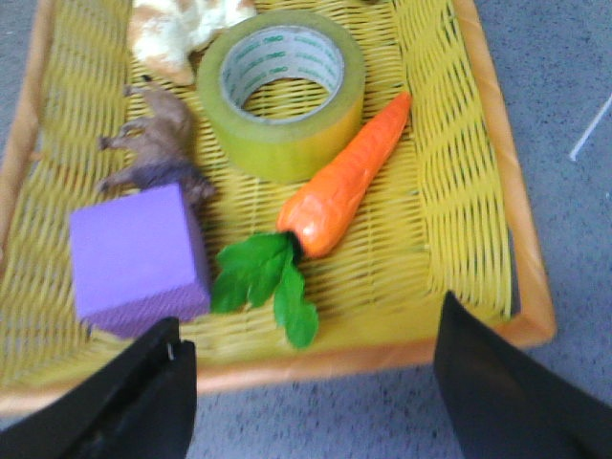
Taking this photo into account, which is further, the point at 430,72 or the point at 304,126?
the point at 430,72

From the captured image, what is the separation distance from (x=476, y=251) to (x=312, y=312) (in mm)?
97

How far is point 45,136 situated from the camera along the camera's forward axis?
1.025 feet

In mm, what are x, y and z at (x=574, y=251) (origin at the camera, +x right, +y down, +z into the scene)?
(174, 21, 305)

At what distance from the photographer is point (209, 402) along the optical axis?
284 millimetres

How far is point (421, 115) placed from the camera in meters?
0.33

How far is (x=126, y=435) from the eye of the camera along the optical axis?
8.0cm

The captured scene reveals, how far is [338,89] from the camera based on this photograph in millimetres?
302

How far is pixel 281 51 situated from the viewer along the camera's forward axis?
1.133ft

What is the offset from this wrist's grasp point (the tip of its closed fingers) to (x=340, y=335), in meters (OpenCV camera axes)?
(0.017, 0.029, 0.131)

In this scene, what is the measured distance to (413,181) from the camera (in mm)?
321

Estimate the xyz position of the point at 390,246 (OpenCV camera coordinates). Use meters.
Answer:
(0.056, 0.018, 0.302)

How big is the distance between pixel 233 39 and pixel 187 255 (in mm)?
166

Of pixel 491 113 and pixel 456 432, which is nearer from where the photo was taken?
pixel 456 432

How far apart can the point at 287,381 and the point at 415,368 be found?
0.10m

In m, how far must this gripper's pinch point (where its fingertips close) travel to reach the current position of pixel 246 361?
0.12

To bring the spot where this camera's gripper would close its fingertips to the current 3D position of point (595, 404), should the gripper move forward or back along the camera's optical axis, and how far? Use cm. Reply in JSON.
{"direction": "back", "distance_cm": 4.4}

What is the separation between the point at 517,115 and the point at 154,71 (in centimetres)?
27.3

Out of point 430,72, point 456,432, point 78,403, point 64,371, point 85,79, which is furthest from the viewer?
point 85,79

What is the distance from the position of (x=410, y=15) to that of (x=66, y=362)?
0.33 m

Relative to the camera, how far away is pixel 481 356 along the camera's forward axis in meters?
0.09

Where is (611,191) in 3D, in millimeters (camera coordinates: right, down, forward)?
(208, -18, 320)

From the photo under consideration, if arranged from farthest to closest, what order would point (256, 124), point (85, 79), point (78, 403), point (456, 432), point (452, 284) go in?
point (85, 79)
point (256, 124)
point (452, 284)
point (456, 432)
point (78, 403)

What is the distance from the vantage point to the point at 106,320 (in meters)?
0.25

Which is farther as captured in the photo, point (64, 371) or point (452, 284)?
point (452, 284)

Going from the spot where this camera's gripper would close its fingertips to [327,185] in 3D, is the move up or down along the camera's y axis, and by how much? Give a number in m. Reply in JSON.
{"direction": "up", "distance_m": 0.051}

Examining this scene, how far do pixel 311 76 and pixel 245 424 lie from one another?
24.7 centimetres
